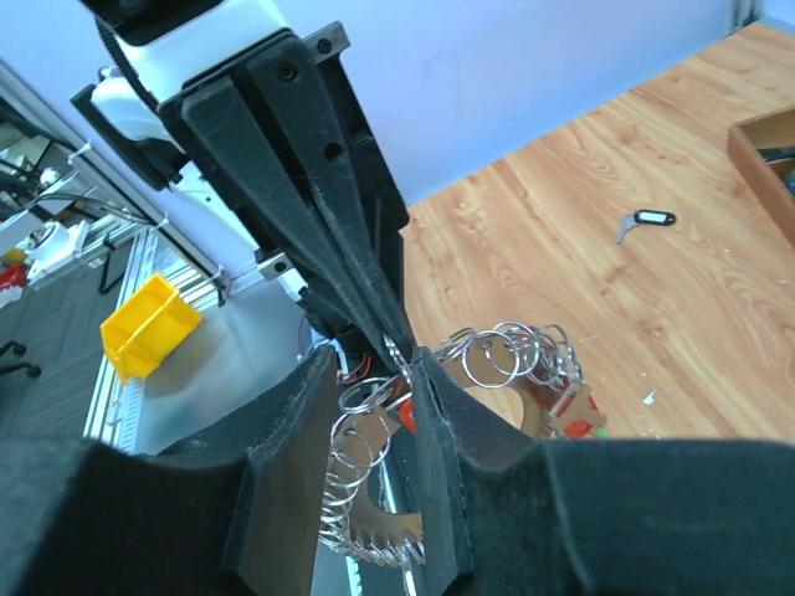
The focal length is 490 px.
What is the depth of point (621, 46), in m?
0.798
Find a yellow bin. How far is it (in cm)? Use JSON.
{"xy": [144, 329], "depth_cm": 81.3}
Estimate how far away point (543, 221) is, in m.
0.693
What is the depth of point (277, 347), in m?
0.764
